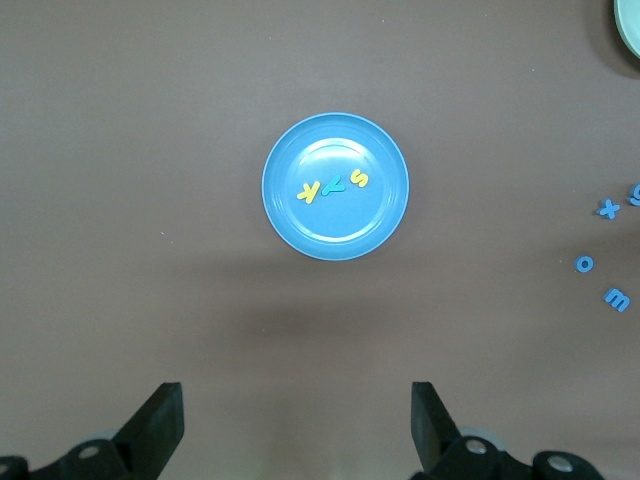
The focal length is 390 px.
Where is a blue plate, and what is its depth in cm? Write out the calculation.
Location: (334, 177)
Edges: (335, 113), (335, 260)
Apparent size = 260 - 113 = 147 px
Physical size: about 19.7 cm
Depth = focal length * physical size / apparent size = 390 * 19.7 / 147 = 52.3 cm
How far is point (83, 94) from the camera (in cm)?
51.0
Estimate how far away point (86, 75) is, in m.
0.51
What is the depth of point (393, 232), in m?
0.56
